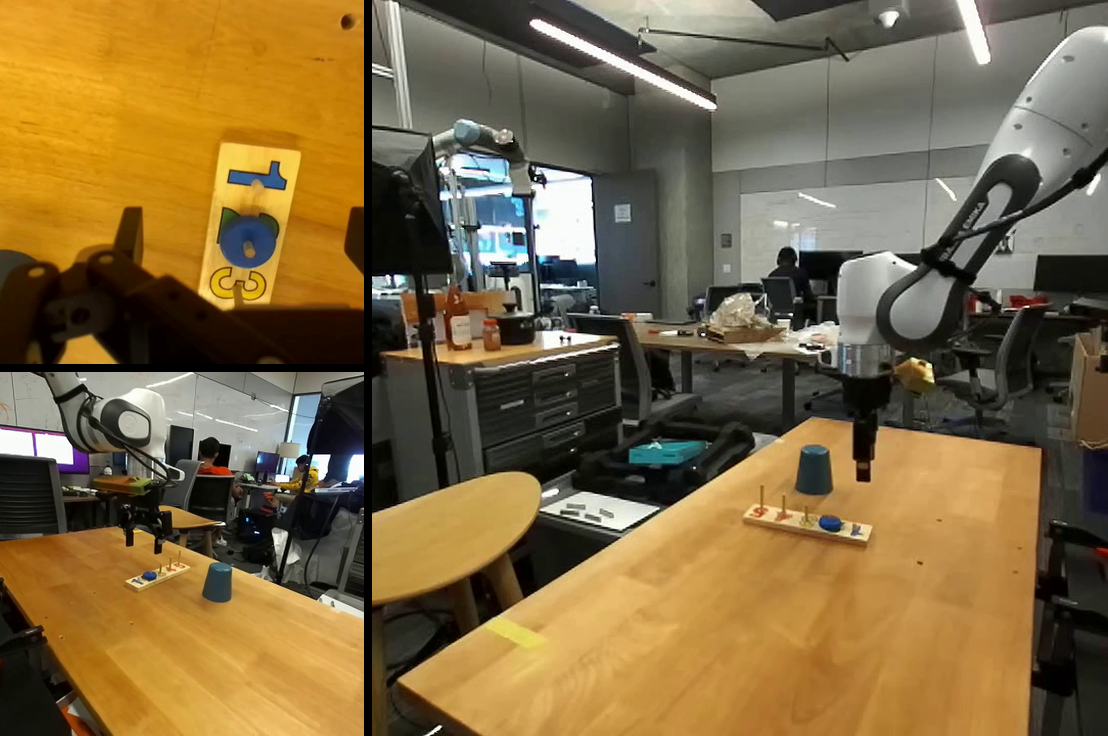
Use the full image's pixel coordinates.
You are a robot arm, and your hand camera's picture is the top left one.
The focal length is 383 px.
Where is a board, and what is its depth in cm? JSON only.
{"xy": [227, 196], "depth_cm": 26.5}
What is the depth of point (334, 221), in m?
0.273
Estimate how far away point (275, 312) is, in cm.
9.5
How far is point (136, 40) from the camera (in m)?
0.242
